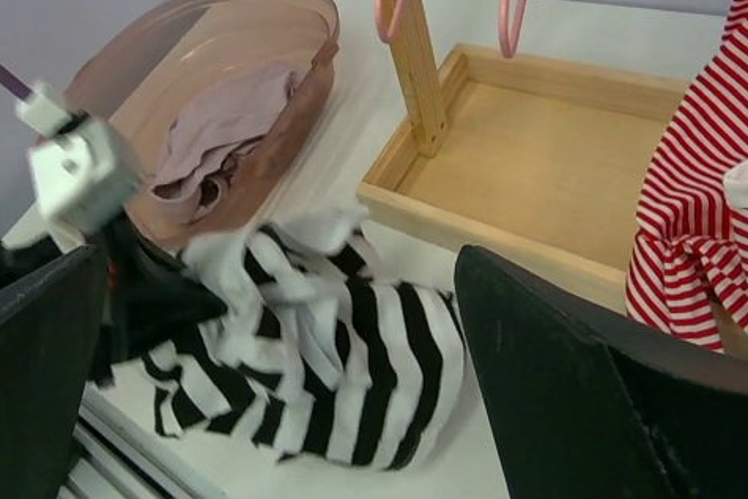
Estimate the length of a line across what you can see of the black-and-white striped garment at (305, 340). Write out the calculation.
Physical size ≈ 17.5 cm
Edge pixels: (294, 455), (319, 212)
Apparent size = √((319 - 294)² + (455 - 212)²) = 244 px
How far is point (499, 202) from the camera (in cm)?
63.7
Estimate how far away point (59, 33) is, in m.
0.922
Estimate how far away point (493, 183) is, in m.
0.655
